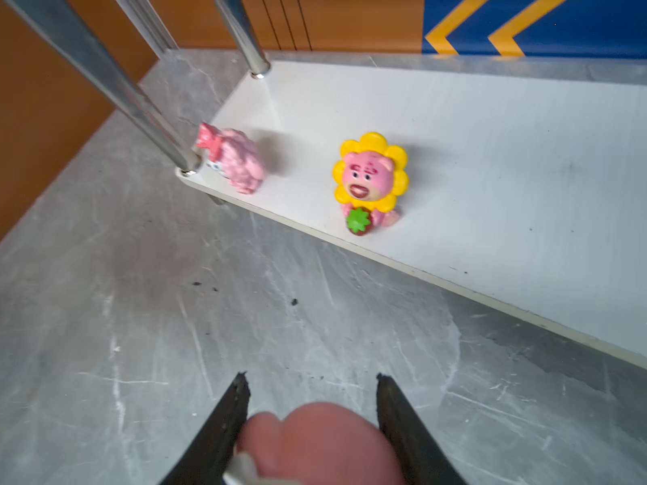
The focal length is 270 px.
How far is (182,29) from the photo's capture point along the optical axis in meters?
0.604

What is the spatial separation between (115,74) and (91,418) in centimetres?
33.0

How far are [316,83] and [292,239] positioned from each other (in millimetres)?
179

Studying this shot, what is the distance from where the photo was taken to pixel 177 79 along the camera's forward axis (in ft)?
1.805

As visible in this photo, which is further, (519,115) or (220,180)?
(220,180)

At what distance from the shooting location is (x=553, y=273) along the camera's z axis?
18.0 centimetres

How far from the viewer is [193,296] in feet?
1.059

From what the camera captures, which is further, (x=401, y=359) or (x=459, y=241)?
(x=401, y=359)

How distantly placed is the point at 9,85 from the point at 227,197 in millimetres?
522

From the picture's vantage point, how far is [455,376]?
22.7 centimetres

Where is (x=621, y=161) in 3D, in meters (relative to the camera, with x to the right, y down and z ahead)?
(0.210, -0.054, 0.198)

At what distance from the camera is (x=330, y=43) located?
0.476 meters

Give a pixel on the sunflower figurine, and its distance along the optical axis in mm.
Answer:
(370, 176), 187 mm

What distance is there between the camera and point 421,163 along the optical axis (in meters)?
0.240

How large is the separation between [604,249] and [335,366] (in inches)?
8.22

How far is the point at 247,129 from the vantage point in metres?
0.322

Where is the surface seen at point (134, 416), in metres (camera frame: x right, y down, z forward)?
(-0.197, 0.169, 0.281)

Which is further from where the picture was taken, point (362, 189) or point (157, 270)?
point (157, 270)
